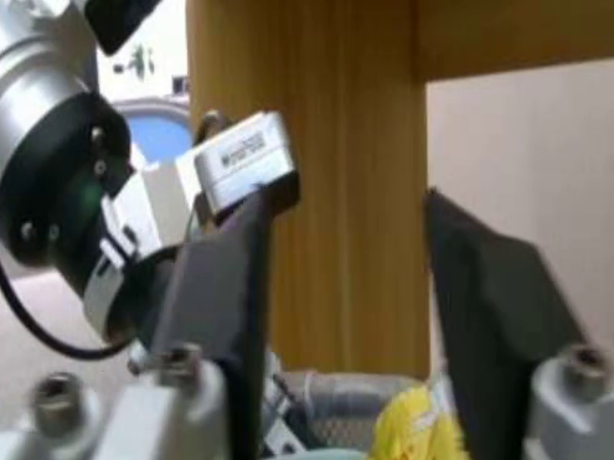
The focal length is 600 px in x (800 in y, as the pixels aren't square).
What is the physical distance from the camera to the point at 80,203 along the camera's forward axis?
260mm

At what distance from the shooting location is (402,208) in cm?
84.1

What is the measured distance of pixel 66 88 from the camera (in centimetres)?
27.2

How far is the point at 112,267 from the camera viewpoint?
0.789ft

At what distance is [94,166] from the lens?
26.5 cm

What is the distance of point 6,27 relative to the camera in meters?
0.272

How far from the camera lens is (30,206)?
0.849 ft

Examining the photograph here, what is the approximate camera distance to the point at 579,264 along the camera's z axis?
0.945 meters

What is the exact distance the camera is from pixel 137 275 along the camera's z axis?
23.9cm

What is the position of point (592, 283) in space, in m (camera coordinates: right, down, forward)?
(0.442, 0.062, 0.935)
